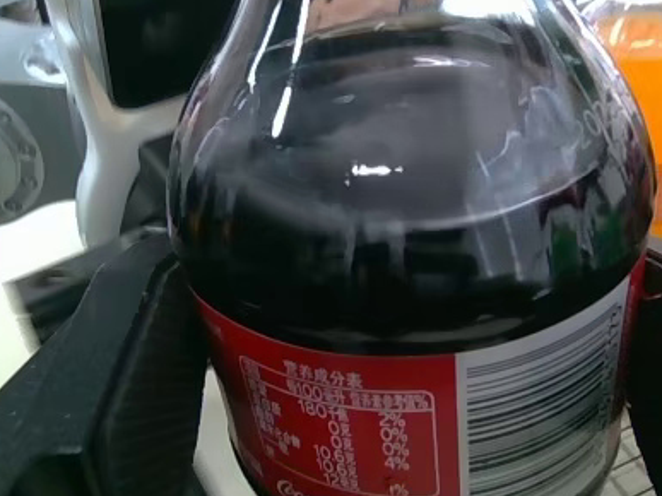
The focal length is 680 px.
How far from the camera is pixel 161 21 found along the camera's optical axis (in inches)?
4.33

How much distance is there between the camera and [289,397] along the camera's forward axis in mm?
70

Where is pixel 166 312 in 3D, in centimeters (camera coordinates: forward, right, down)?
(7.4, -1.8, 0.7)

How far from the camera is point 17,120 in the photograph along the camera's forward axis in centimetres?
19.4

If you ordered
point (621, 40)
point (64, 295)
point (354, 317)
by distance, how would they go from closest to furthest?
1. point (354, 317)
2. point (64, 295)
3. point (621, 40)

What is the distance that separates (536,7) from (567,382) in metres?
0.04

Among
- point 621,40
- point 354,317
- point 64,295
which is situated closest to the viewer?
point 354,317

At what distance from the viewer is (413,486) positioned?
71 millimetres

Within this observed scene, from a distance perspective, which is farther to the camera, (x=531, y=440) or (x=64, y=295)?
(x=64, y=295)

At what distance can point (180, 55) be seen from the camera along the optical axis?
0.12m

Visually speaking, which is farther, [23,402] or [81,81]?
[81,81]

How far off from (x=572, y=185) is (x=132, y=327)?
4.5cm

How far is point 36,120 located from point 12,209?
0.121ft

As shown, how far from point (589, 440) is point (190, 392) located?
0.146ft

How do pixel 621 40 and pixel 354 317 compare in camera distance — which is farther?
pixel 621 40

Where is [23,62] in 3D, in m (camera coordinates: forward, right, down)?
(0.193, -0.089, -0.054)

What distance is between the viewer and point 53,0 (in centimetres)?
11.7

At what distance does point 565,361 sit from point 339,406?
0.88 inches

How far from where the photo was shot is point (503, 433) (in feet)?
0.22

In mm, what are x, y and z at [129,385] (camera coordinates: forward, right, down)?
(63, -18, 13)

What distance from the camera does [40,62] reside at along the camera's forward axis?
0.19 metres

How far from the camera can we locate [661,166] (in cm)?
29.7

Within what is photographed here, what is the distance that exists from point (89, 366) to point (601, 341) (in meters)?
0.05
